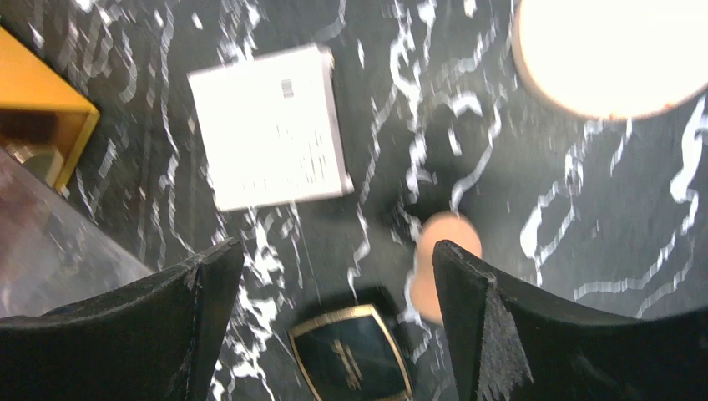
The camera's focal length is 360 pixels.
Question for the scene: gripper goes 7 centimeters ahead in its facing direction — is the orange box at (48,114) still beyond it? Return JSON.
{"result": true}
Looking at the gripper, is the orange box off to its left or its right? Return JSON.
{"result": "left"}
